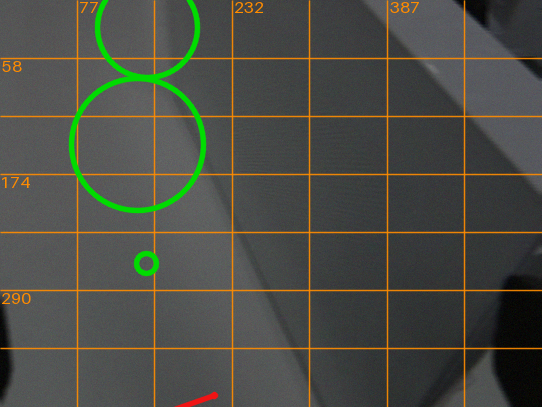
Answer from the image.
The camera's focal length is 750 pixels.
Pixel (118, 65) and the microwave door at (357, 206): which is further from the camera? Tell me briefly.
Of pixel (118, 65) and the microwave door at (357, 206), the one sitting further away is pixel (118, 65).
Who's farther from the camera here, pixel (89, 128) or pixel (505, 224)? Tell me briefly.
Of pixel (89, 128) and pixel (505, 224), the one with the larger depth is pixel (89, 128).
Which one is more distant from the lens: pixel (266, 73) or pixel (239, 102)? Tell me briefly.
Of pixel (266, 73) and pixel (239, 102), the camera is farther from pixel (239, 102).
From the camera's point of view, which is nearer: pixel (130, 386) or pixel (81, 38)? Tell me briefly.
Between pixel (130, 386) and pixel (81, 38), the one closer to the camera is pixel (130, 386).
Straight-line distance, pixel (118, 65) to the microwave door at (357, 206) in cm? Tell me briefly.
The real-world distance between pixel (118, 65) and the microwave door at (357, 206) is approximately 25.6 centimetres.
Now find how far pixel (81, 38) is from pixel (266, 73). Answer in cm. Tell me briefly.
From pixel (266, 73) to pixel (81, 38) it is 21.9 centimetres.
